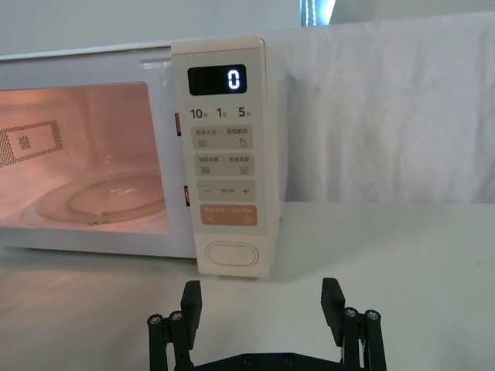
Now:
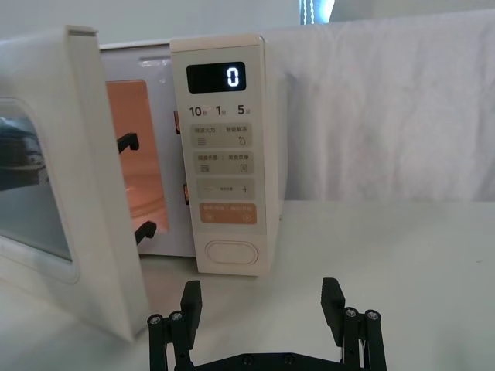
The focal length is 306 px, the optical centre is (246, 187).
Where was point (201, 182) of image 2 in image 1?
[202, 184]
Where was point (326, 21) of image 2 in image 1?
[327, 23]
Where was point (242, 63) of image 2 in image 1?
[243, 66]
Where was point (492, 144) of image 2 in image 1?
[492, 145]
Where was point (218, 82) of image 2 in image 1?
[219, 84]
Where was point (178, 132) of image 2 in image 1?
[179, 134]
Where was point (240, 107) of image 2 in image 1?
[240, 109]
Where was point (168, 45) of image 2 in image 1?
[170, 47]
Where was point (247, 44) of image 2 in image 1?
[247, 47]
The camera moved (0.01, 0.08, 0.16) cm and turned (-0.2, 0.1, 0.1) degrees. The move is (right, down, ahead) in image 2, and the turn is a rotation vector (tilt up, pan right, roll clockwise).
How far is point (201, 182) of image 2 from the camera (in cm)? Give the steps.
Same point in image 1: (202, 184)
Lens distortion: small
With the camera's turn undone = (202, 184) rotated by (0.2, -0.1, -0.1) degrees = (201, 183)
Disparity in y = 183 - 182 = 1 px, too small to triangulate
Estimated depth ≈ 30.1 cm
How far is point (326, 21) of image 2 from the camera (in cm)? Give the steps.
Same point in image 1: (327, 23)
Lens distortion: small
With the camera's turn undone = (327, 23) rotated by (0.2, -0.1, -0.1) degrees = (326, 22)
Disparity in y = 22 - 21 = 1 px, too small to triangulate
Estimated depth ≈ 70.2 cm
